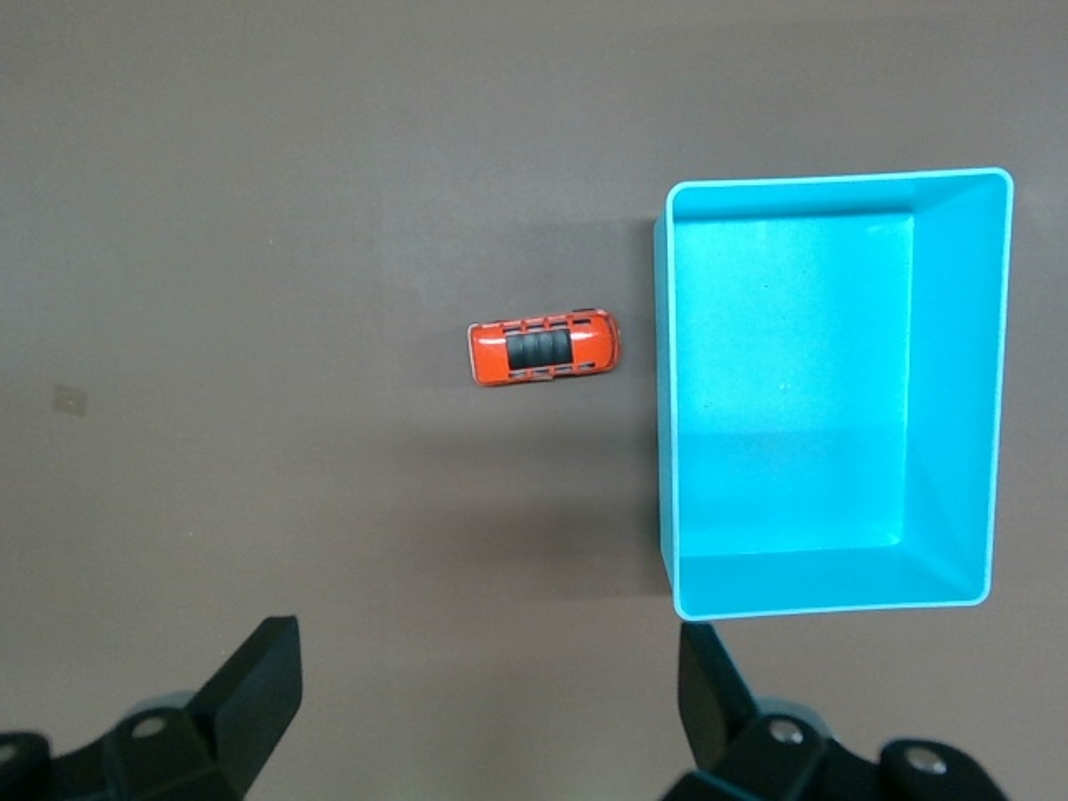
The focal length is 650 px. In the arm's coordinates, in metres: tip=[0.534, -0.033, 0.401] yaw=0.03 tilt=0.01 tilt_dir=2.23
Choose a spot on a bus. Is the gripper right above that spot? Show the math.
Bus: pixel (543, 349)
Going straight down, the gripper lands at: (523, 420)
Gap right in the image ≈ 0.017 m
Gap up in the image ≈ 0.064 m
Image right, in the arm's axes = (cos(yaw), sin(yaw)) = (cos(0.03), sin(0.03)) = (1.000, 0.030)
Image up, in the arm's axes = (-sin(yaw), cos(yaw)) = (-0.030, 1.000)
Move = gap right × image right + gap up × image up = 0.017 × (1.000, 0.030) + 0.064 × (-0.030, 1.000) = (0.015, 0.065) m
Goal = tip + move = (0.534, -0.033) + (0.015, 0.065) = (0.549, 0.032) m
Distance to move = √(0.015² + 0.065²) = 0.067 m
Lined up (within 0.02 m)? 0.067 ≥ 0.02, so no
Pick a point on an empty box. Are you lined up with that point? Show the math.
Empty box: pixel (836, 181)
Going straight down, the gripper lands at: (523, 420)
Gap right in the image ≈ 0.215 m
Gap up in the image ≈ 0.178 m
Image right, in the arm's axes = (cos(yaw), sin(yaw)) = (cos(0.03), sin(0.03)) = (1.000, 0.030)
Image up, in the arm's axes = (-sin(yaw), cos(yaw)) = (-0.030, 1.000)
Move = gap right × image right + gap up × image up = 0.215 × (1.000, 0.030) + 0.178 × (-0.030, 1.000) = (0.210, 0.184) m
Goal = tip + move = (0.534, -0.033) + (0.210, 0.184) = (0.744, 0.151) m
Distance to move = √(0.210² + 0.184²) = 0.279 m
Lined up (within 0.02 m)? 0.279 ≥ 0.02, so no
